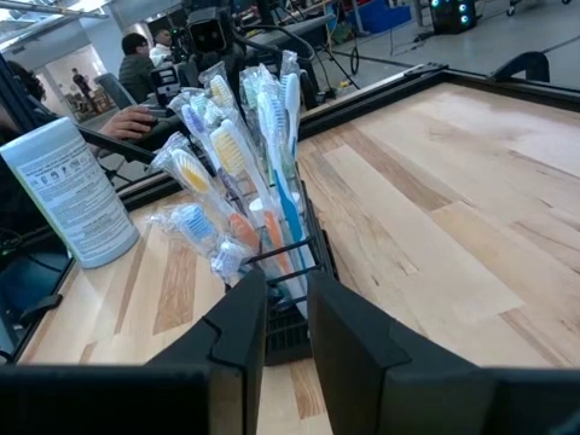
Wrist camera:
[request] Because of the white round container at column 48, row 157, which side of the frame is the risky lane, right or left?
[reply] left
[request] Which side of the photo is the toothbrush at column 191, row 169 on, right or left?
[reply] left
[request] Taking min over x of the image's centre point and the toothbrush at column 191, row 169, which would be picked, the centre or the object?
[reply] the object
